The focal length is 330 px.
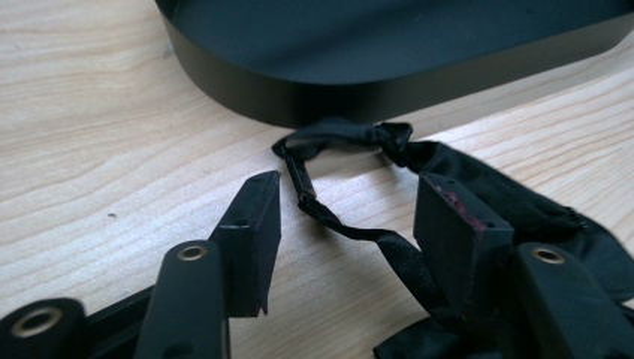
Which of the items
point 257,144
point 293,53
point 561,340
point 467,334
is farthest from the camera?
point 293,53

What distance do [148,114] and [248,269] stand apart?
0.105m

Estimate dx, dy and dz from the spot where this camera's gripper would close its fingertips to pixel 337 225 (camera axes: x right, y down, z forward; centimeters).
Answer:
(-0.2, 0.9, 0.7)

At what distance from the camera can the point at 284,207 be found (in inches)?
5.04

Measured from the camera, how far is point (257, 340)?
10.5 cm

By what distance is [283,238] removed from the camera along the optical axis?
122 millimetres

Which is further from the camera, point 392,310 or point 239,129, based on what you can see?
point 239,129

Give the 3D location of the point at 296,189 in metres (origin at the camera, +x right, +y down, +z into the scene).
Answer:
(-0.008, 0.004, 0.127)

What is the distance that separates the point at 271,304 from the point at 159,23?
0.510ft

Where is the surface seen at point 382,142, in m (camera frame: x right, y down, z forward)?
(0.024, -0.014, 0.122)

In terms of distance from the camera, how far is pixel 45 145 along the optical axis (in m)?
0.133

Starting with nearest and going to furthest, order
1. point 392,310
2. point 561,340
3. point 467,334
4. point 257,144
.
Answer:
point 561,340 < point 467,334 < point 392,310 < point 257,144

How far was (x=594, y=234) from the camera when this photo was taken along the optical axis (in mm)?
94

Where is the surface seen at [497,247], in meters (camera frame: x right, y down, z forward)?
(0.038, 0.014, 0.068)

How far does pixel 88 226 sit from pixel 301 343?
88 mm

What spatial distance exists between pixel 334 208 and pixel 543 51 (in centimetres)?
12.7

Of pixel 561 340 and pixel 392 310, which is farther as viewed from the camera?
pixel 392 310

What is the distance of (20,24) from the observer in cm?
16.3

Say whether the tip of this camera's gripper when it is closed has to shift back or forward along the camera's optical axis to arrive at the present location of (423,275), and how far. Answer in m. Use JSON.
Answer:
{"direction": "back", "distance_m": 0.020}

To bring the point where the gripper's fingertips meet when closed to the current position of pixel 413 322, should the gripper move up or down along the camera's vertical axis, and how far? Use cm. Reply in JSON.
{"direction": "down", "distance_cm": 3.9}

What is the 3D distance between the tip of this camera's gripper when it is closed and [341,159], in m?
0.032

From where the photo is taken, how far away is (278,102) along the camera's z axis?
5.14 inches

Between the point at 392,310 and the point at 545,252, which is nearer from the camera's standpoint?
the point at 545,252

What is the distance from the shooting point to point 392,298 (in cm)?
11.5

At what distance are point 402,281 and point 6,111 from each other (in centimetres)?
17.7

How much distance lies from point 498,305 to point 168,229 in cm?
10.8

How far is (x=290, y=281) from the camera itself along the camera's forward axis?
0.377ft
